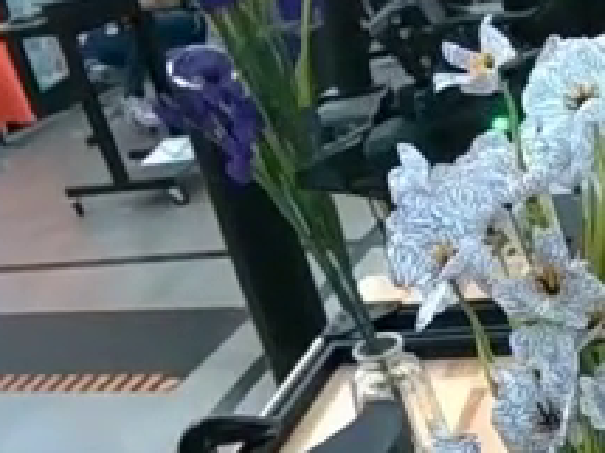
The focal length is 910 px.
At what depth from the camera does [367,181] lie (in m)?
0.553

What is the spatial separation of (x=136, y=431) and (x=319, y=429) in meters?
1.875

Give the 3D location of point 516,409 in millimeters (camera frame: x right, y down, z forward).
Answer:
(57, 49, 240)

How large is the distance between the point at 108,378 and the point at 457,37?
8.320ft

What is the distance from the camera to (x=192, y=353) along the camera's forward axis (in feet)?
9.479

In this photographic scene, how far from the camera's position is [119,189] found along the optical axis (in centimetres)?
449.9

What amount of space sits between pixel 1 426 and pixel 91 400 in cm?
24.8

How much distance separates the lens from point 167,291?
3.403 m

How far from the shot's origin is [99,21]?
13.583 ft

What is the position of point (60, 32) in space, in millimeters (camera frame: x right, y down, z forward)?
(-952, -790, 4154)

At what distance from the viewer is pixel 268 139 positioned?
0.633 meters

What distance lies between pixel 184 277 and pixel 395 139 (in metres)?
3.034

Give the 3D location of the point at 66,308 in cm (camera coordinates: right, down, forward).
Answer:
(-79.9, 29.3, 349.0)

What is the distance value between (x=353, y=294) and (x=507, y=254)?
1.264 ft

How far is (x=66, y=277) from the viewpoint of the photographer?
379.8cm

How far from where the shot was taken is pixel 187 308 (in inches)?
125.91

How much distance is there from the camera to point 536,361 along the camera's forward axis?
0.245 metres

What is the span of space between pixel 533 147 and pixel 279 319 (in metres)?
1.504
